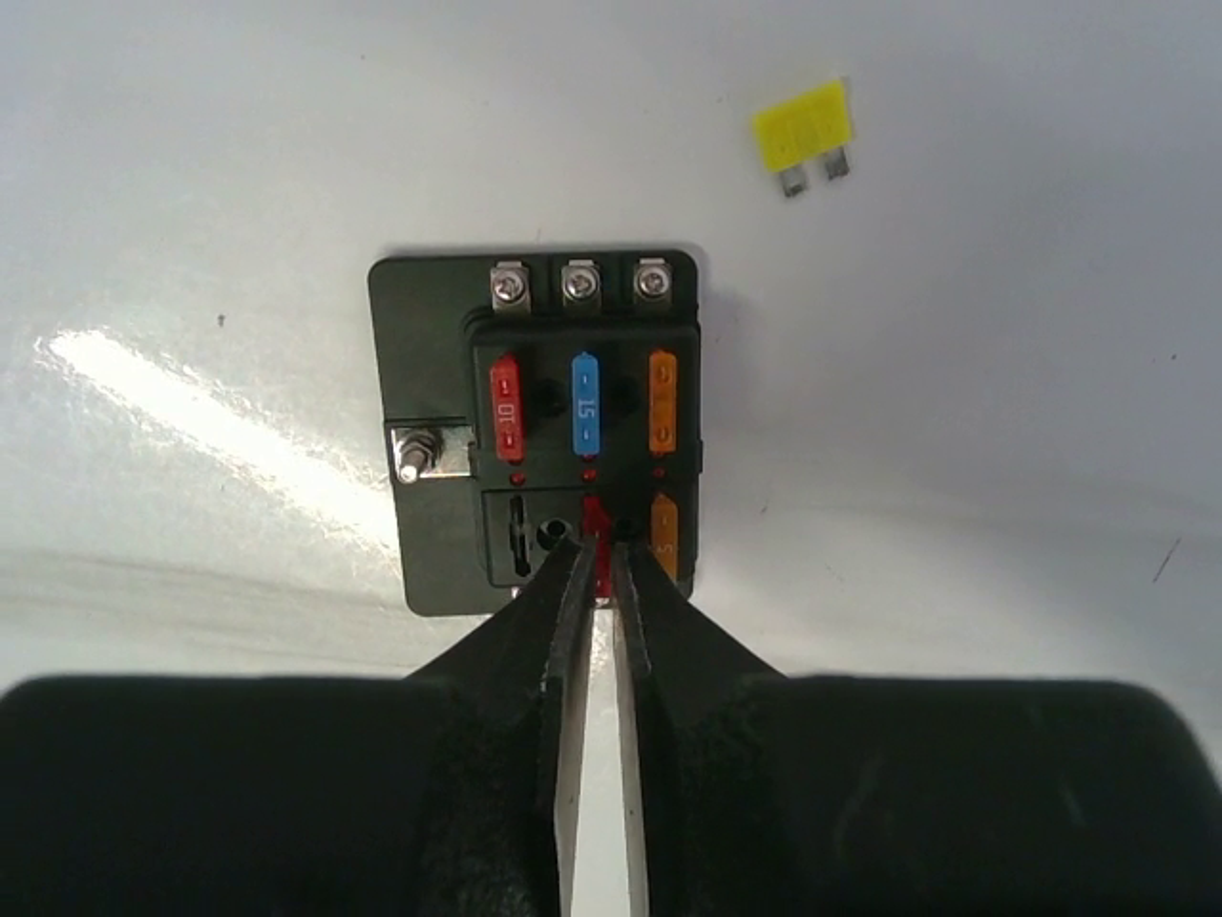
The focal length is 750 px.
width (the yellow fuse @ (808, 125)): 0.5 inches
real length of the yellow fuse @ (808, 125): 0.8 inches
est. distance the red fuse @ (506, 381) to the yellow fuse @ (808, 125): 3.3 inches
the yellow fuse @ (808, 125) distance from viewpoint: 6.2 inches
